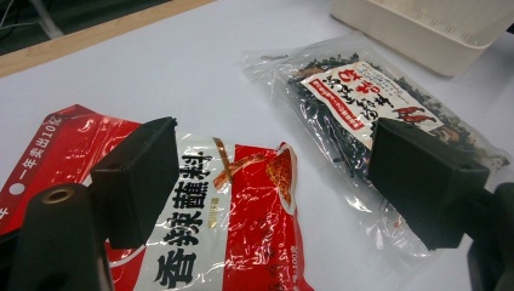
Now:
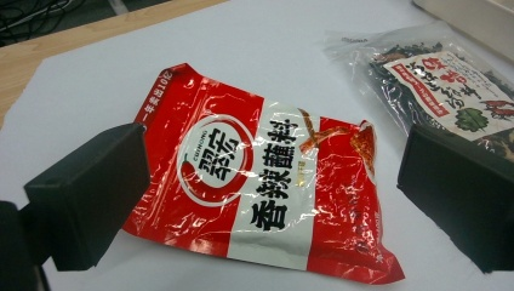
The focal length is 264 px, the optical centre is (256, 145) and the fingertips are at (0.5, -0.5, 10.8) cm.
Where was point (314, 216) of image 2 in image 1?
[225, 262]
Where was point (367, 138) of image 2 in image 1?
[283, 163]
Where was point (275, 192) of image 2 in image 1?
[185, 238]
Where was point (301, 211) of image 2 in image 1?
[211, 258]
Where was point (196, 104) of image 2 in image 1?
[94, 149]
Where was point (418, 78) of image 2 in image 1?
[335, 92]
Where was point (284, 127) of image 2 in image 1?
[197, 162]
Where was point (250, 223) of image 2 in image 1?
[154, 281]
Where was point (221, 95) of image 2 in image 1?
[124, 134]
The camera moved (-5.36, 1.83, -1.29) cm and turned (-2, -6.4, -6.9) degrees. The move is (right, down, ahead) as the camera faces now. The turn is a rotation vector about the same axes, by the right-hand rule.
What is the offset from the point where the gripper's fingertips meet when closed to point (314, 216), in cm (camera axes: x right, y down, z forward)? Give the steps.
In image 1: (225, 262)
Lens distortion: small
Without the rotation = (225, 262) rotated by (2, 6.4, 6.9) degrees = (242, 247)
Parallax in x = 242 - 314 = -72 px
Pixels from centre = 242 - 256 = -14 px
Depth = (focal length * move right - pixels from centre * move ahead) / parallax = (264 * (-5.36) - (-14) * (-1.29)) / (-72) = (-1415.04 - 18.06) / (-72) = -1433.1 / (-72) = 19.9 cm
Right of the camera = (x - centre x) * depth / focal length = (314 - 256) * 19.9 / 264 = 4.4 cm
Down from the camera = (y - centre y) * depth / focal length = (216 - 145) * 19.9 / 264 = 5.4 cm
From the fingertips = (right, down, depth) - fingertips = (4.4, 5.4, 19.9) - (0.5, -0.5, 10.8) = (3.9, 5.9, 9.1) cm
Is that point where the fingertips would close? no
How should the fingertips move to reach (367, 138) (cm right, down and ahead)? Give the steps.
In image 1: (283, 163)
Lens distortion: small
Without the rotation = (283, 163) rotated by (2, 6.4, 6.9) degrees = (311, 159)
Parallax in x = 311 - 367 = -56 px
Pixels from centre = 311 - 256 = 55 px
Depth = (focal length * move right - pixels from centre * move ahead) / parallax = (264 * (-5.36) - 55 * (-1.29)) / (-56) = (-1415.04 - (-70.95)) / (-56) = -1344.09 / (-56) = 24.0 cm
Right of the camera = (x - centre x) * depth / focal length = (367 - 256) * 24.0 / 264 = 10.1 cm
Down from the camera = (y - centre y) * depth / focal length = (138 - 145) * 24.0 / 264 = -0.6 cm
From the fingertips = (right, down, depth) - fingertips = (10.1, -0.6, 24.0) - (0.5, -0.5, 10.8) = (9.6, -0.1, 13.2) cm
Is that point where the fingertips would close? no
